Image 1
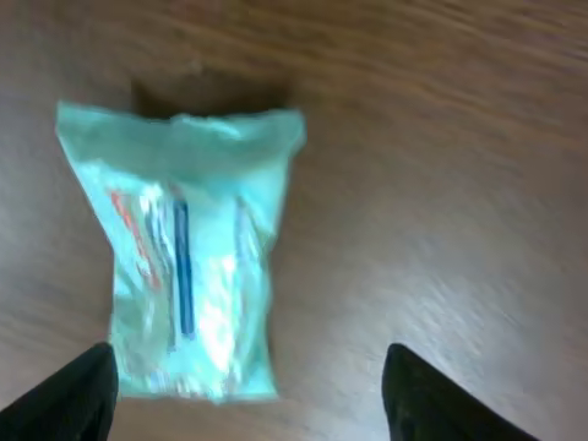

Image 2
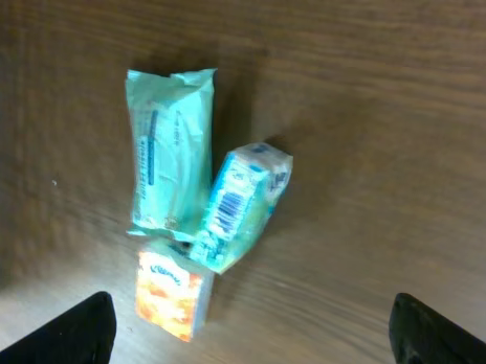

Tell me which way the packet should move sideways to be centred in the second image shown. right
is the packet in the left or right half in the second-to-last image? left
